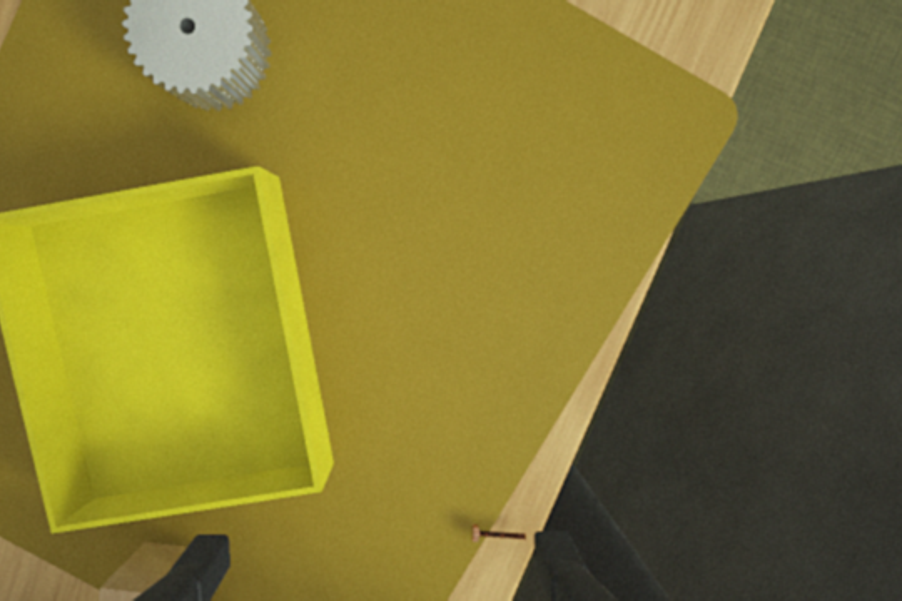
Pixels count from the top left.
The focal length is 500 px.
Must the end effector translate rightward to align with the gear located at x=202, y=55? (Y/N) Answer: N.
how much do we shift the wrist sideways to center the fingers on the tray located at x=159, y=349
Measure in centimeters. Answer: Best guess: 10.7 centimeters left.
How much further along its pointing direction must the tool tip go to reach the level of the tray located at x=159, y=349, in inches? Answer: About 4.2 inches.
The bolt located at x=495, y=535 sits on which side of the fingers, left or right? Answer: The bolt located at x=495, y=535? right.
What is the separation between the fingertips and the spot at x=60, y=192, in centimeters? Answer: Around 21.0 centimeters to the spot at x=60, y=192.
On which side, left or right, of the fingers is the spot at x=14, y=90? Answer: Going by the photo, left.
